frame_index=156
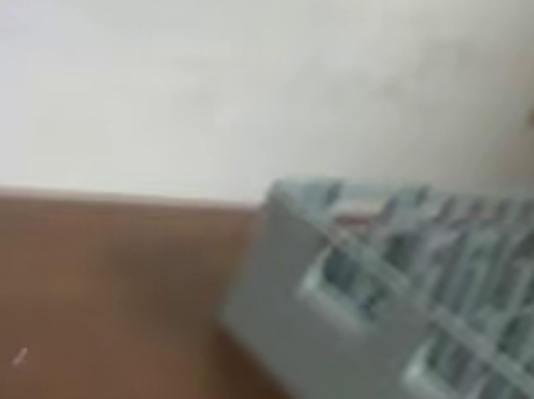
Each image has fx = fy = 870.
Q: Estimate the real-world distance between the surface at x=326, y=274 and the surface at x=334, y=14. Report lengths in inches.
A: Around 11.8 inches.
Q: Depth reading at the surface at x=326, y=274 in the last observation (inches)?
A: Around 21.2 inches.
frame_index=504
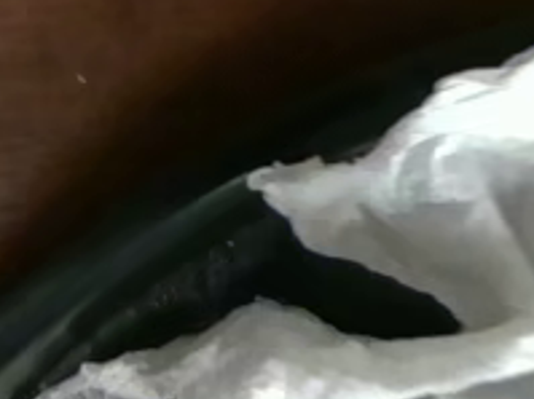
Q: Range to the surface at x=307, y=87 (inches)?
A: Around 5.2 inches.
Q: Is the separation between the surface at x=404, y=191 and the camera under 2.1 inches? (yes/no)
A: No.
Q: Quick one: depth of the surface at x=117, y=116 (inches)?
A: Around 5.2 inches.
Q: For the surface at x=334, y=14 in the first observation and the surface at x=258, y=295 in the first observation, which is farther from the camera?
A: The surface at x=334, y=14 in the first observation.
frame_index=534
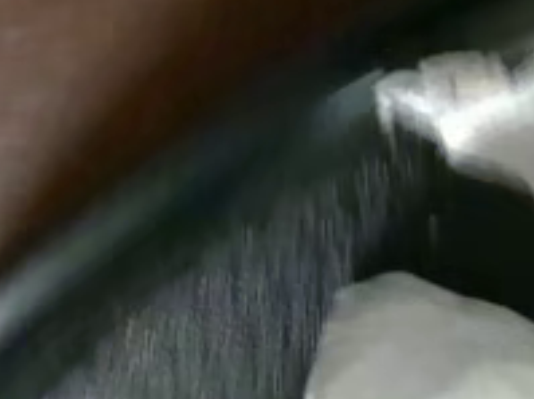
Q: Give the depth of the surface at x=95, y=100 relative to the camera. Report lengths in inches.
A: Around 3.7 inches.
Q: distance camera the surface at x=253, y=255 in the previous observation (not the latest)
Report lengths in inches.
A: Around 5.2 inches.
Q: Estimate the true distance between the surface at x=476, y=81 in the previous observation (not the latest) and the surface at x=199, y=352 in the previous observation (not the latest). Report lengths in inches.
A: Around 2.1 inches.
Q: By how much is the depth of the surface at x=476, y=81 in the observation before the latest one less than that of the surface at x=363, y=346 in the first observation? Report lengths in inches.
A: 15.8 inches.
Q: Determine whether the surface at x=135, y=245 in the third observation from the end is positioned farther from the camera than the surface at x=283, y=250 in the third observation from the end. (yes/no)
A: Yes.
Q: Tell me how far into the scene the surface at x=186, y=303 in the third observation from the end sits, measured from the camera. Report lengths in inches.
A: Around 24.1 inches.
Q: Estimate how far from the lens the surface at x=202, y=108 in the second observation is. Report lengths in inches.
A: Around 5.2 inches.
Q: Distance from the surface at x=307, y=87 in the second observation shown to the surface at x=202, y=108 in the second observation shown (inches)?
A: Around 0.6 inches.
